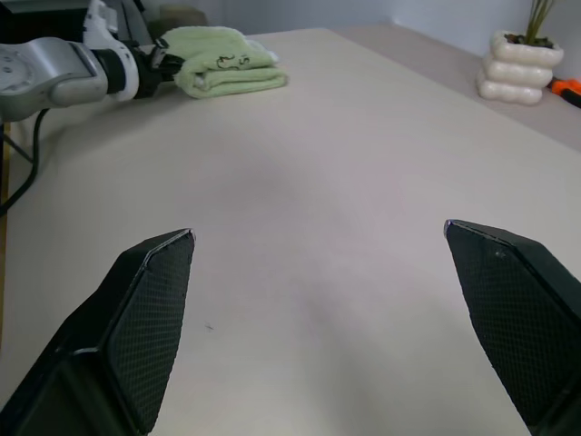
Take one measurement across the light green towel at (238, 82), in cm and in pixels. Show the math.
True size: about 16.2 cm
Edge pixels: (175, 78), (283, 86)
Size in the image = sqrt((283 - 175)^2 + (86 - 78)^2) = 108 px
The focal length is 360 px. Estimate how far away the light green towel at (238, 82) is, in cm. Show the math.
Depth = focal length * true size / size in the image = 360 * 16.2 / 108 = 54.0 cm
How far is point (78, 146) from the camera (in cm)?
39.8
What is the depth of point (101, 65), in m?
0.384
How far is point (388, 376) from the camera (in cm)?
20.8
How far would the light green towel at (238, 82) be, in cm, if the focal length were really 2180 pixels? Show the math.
Depth = focal length * true size / size in the image = 2180 * 16.2 / 108 = 327.0 cm
